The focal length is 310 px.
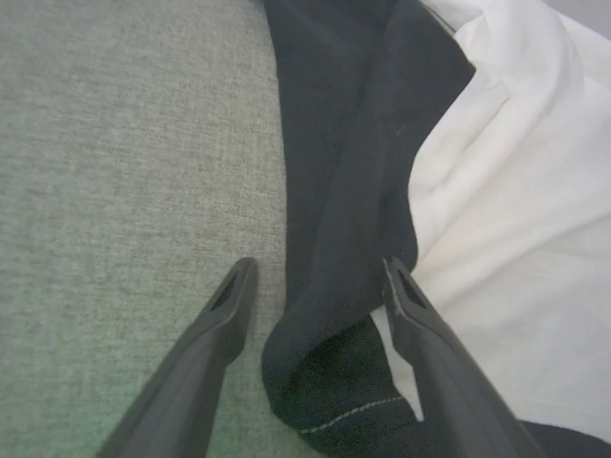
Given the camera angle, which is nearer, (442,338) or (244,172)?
(442,338)

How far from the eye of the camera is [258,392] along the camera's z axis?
0.098 meters

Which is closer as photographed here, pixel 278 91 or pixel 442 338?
pixel 442 338

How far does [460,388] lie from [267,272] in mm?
67

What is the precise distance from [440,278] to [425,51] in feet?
0.363

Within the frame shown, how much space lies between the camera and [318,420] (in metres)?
0.093

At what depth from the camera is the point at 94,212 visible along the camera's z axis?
3.98 inches

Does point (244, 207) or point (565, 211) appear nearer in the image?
point (244, 207)

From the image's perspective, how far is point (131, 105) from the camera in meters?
0.117

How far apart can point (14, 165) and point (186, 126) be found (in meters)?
0.053

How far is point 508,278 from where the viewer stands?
5.19 inches

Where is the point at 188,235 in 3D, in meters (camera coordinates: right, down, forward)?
(-0.038, 0.002, 0.106)

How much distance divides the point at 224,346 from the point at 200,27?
14.2 cm

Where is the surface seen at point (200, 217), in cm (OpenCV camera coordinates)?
(-3.5, -0.4, 10.8)

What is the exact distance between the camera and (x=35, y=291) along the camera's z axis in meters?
0.091

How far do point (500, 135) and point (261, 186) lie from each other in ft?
0.369

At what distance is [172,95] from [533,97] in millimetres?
170

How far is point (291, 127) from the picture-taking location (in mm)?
130

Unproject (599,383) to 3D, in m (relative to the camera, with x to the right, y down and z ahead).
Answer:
(0.129, 0.069, 0.125)

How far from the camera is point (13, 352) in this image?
3.37 inches

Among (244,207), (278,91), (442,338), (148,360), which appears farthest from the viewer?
(278,91)

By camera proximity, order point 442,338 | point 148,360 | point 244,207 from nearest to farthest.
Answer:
point 442,338
point 148,360
point 244,207

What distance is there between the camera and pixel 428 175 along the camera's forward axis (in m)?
0.131
